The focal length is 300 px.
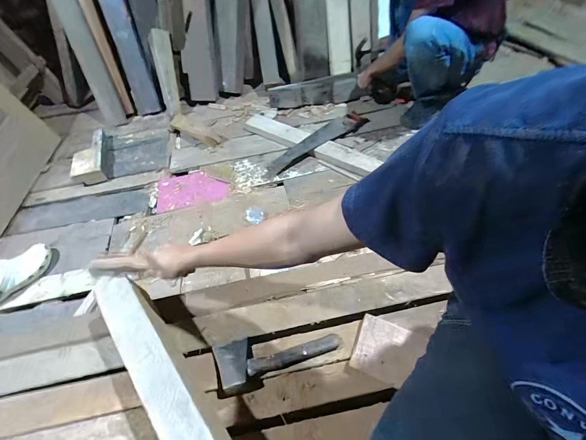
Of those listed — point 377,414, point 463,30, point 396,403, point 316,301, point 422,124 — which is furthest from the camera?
point 422,124

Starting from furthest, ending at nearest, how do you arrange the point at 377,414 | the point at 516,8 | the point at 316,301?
the point at 516,8
the point at 316,301
the point at 377,414

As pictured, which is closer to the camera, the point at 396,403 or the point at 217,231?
the point at 396,403

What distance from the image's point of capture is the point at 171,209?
1.20 metres

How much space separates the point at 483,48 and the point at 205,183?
1.24 metres

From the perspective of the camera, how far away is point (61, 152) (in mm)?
1495

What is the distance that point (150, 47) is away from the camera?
153.0cm

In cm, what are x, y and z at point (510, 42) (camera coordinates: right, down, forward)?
(131.1, -106.9, 178.6)

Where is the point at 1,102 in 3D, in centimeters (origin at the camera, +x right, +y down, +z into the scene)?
(-135.9, -54.9, 138.7)

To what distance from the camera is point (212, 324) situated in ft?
2.36

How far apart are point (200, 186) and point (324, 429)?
98.4cm

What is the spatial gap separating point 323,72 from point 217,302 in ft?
5.86

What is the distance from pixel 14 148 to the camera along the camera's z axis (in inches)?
53.64

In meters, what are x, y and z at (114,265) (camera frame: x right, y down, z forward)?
(-0.390, 0.100, 0.647)

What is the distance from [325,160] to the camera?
1.26 m

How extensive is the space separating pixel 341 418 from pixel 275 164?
0.94 m

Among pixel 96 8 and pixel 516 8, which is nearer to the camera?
pixel 96 8

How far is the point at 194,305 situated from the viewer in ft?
2.48

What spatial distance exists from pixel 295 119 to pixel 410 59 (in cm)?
63.3

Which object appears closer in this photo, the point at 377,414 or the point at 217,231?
the point at 377,414

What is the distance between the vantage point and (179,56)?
1582mm

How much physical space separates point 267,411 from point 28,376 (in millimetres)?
559

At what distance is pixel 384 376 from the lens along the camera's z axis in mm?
621
